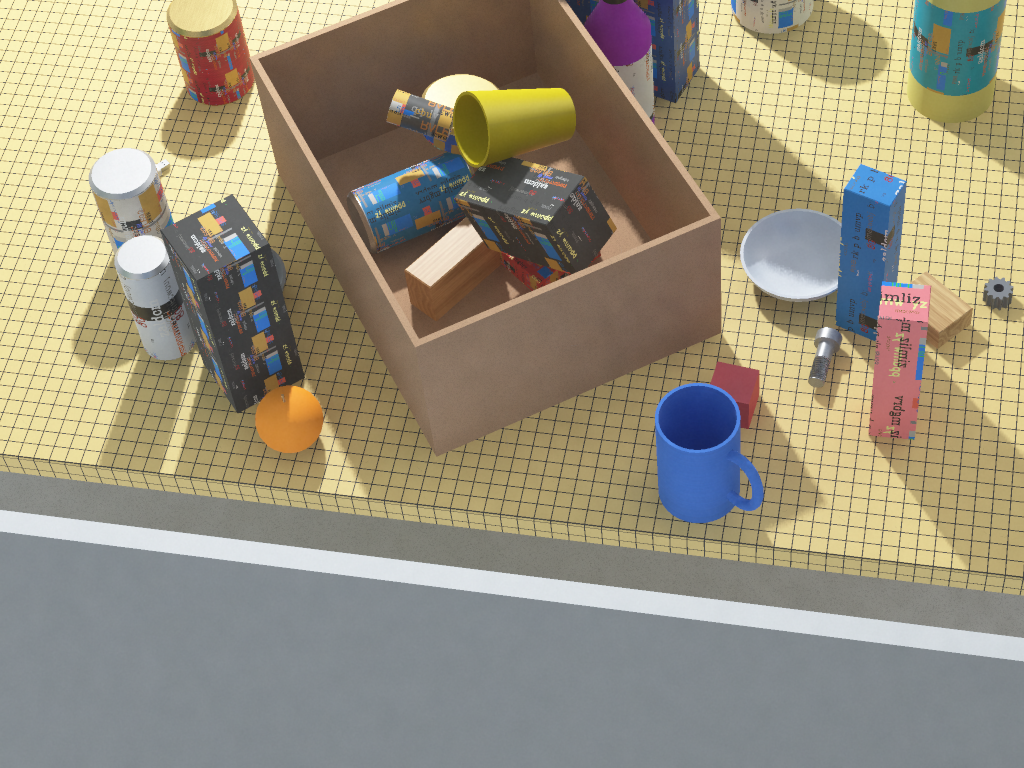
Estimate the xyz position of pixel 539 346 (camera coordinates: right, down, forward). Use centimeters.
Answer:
(2.5, -3.4, 200.0)

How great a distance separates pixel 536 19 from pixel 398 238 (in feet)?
0.907

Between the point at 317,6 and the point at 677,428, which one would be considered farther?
the point at 317,6

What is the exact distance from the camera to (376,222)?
7.066 ft

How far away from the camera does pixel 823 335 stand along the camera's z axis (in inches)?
81.59

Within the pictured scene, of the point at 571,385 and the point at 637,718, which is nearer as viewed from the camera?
the point at 637,718

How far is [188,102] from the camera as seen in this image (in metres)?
2.349

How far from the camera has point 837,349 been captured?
6.823 feet

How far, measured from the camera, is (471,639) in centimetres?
180.3

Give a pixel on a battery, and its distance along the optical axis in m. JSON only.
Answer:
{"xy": [421, 115], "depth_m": 2.124}

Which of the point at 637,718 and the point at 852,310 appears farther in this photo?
the point at 852,310

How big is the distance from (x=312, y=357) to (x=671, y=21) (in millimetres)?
488

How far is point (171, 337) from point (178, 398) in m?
0.059

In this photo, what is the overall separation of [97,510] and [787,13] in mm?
1240

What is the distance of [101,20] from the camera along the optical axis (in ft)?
7.983

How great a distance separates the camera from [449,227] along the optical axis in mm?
2215

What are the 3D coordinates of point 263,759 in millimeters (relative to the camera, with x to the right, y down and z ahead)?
(-233, 352, 2075)

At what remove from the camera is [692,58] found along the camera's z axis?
7.506 ft

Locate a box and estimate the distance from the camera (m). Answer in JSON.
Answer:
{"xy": [234, 301], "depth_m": 1.987}
